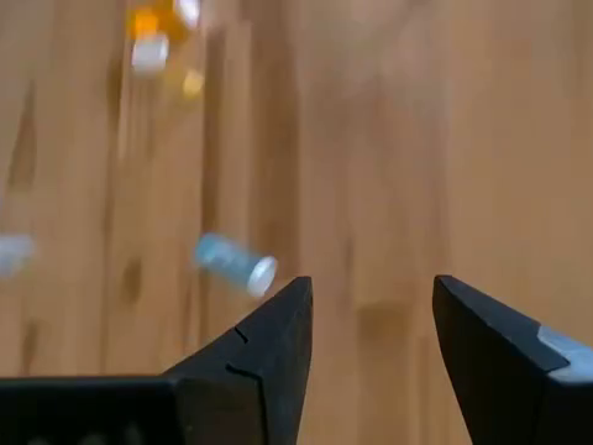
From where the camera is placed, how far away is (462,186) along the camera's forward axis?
0.284 metres

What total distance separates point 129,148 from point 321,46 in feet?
0.650

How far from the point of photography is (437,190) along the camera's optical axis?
0.289 meters

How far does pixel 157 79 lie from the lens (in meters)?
0.386

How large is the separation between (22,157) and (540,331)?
1.581 ft

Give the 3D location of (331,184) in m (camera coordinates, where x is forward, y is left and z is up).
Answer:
(0.317, -0.029, 0.030)

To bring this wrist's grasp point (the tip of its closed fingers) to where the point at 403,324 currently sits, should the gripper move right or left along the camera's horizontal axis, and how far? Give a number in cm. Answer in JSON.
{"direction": "right", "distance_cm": 5.5}

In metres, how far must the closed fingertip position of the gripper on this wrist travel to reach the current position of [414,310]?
0.192

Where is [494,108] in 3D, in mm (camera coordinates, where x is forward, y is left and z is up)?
(284, -148, 86)

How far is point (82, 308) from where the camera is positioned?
0.375 metres

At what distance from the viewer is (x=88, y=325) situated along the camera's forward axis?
370 mm

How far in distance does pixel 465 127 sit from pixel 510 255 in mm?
100

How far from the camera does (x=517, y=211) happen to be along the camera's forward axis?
0.883 feet

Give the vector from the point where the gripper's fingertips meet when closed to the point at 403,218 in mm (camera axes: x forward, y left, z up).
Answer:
(188, -58, 22)

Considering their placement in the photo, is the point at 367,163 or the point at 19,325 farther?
the point at 19,325

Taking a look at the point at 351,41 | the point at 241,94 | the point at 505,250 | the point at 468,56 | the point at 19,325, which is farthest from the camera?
the point at 19,325

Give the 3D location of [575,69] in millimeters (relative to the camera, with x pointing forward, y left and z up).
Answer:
(269, -203, 112)

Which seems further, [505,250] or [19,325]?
[19,325]

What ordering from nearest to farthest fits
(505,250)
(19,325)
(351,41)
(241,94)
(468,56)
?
(505,250), (468,56), (351,41), (241,94), (19,325)

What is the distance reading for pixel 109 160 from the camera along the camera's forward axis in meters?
0.390

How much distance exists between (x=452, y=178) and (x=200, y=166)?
211 mm

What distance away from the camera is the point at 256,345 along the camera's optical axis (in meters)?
0.068

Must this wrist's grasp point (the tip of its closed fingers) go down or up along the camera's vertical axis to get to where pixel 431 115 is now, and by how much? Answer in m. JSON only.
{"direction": "up", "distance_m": 0.101}

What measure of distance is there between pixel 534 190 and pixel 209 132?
26.7cm

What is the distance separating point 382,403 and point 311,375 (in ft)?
0.182

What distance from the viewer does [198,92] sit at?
370 mm

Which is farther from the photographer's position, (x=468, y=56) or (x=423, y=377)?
(x=468, y=56)
